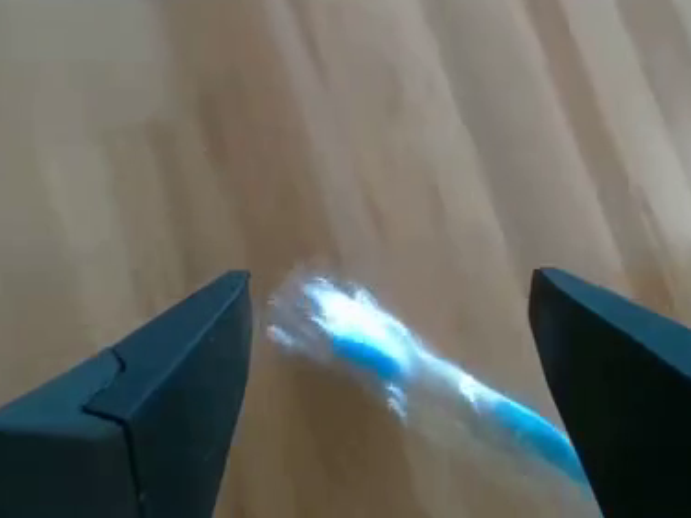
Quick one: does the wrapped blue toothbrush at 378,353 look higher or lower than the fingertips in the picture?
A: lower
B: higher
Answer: A: lower
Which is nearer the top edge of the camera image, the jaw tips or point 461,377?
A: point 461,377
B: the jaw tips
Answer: B: the jaw tips
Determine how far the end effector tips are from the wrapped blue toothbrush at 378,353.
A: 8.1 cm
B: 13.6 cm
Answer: A: 8.1 cm
